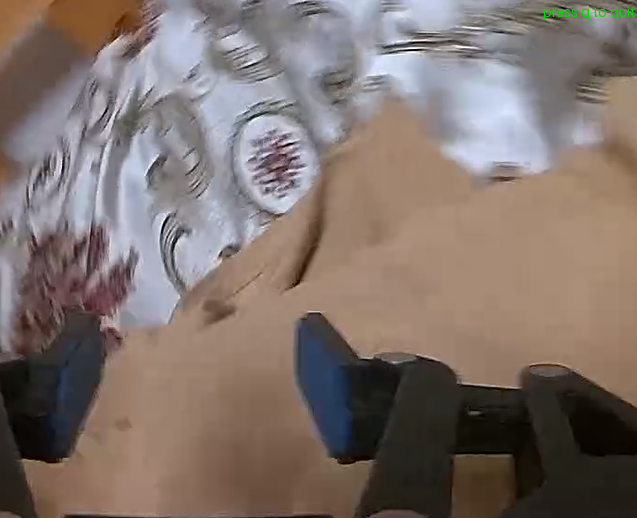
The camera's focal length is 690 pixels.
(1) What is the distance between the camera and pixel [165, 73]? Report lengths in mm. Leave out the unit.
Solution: 483
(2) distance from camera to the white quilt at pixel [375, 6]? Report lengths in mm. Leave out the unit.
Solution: 351
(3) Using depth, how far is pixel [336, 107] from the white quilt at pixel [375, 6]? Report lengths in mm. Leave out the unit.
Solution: 58
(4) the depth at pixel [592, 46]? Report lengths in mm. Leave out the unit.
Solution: 272
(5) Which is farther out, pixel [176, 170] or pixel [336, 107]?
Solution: pixel [176, 170]
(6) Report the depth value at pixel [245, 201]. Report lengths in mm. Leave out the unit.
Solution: 399
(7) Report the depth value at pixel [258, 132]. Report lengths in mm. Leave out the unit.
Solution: 410
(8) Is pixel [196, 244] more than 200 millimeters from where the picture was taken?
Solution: yep
